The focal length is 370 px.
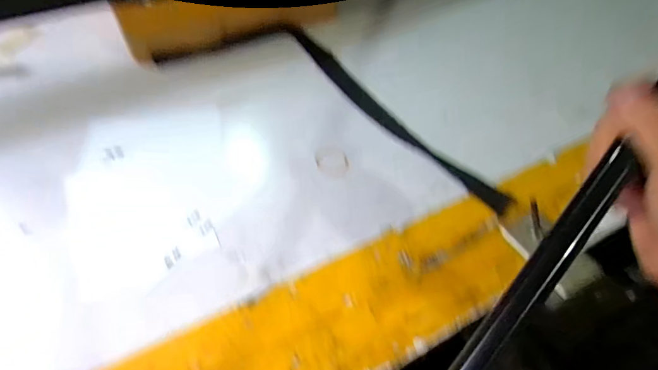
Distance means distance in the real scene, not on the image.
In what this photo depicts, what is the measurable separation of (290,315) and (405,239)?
0.14 meters

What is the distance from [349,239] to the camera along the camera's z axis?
1.251ft

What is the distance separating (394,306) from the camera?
1.118ft

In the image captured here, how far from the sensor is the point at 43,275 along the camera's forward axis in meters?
0.37

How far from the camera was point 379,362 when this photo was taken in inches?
12.11

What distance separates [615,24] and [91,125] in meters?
0.74

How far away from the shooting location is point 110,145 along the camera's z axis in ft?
1.50

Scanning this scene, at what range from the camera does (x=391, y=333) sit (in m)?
0.33

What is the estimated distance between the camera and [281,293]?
34.7 centimetres

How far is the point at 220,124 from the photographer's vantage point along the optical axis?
1.635 feet

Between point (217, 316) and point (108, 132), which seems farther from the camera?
point (108, 132)

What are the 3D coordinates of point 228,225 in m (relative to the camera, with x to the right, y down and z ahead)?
(-0.105, 0.043, 0.393)

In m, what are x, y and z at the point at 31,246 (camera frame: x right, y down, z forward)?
(-0.307, 0.063, 0.385)

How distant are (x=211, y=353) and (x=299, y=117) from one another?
0.31 metres

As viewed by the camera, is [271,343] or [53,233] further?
[53,233]

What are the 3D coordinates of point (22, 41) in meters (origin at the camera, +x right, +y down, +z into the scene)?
(-0.451, -0.210, 0.549)

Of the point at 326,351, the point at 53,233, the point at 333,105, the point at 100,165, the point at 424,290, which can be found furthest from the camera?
the point at 333,105

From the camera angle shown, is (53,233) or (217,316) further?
(53,233)

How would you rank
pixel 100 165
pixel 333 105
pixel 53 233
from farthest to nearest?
pixel 333 105
pixel 100 165
pixel 53 233

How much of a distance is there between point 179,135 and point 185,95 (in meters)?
0.08

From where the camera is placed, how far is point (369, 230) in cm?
38.8

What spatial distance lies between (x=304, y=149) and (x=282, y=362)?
248 millimetres

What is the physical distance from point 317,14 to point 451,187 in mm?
408
